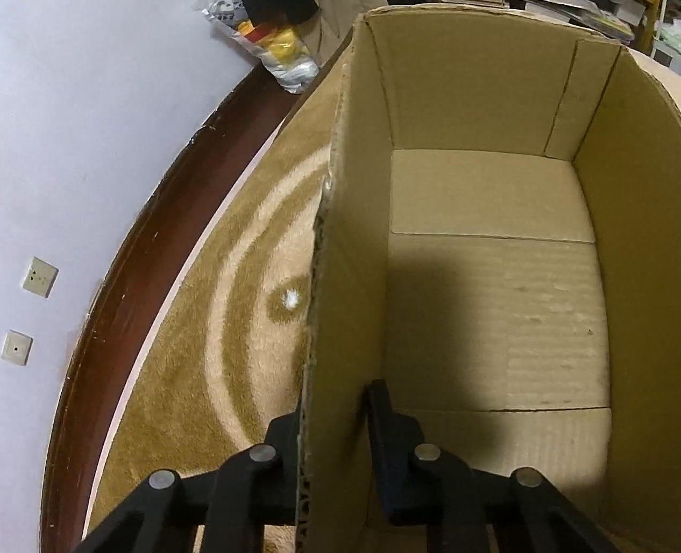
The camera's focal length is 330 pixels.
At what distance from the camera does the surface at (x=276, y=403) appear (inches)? 7.5
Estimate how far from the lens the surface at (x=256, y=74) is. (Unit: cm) 99.2
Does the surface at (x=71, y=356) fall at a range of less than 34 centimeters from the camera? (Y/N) N
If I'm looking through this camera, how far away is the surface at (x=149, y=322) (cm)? 83.1
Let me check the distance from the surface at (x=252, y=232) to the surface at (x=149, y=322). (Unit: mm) 771
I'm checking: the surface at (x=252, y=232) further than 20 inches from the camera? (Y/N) N
